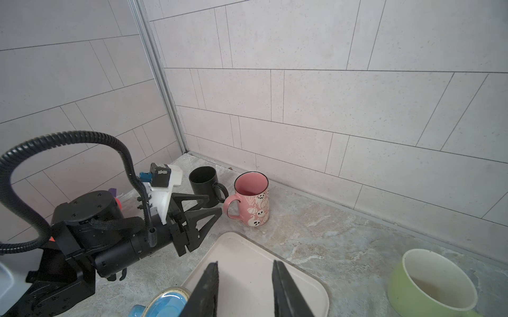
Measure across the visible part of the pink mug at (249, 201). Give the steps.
True size ≈ 13.0 cm
Edge pixels: (242, 220), (262, 173)
Size in pixels = √((262 − 242)² + (220 − 173)²) = 51 px
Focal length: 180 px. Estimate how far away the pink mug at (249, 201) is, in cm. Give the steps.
Distance from the camera = focal length × true size ÷ size in pixels = 180 × 13.0 ÷ 51 = 45.9 cm
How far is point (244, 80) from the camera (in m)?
0.508
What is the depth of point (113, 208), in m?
0.256
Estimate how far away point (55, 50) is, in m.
0.490
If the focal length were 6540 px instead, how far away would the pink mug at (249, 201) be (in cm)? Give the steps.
Distance from the camera = focal length × true size ÷ size in pixels = 6540 × 13.0 ÷ 51 = 1667.1 cm
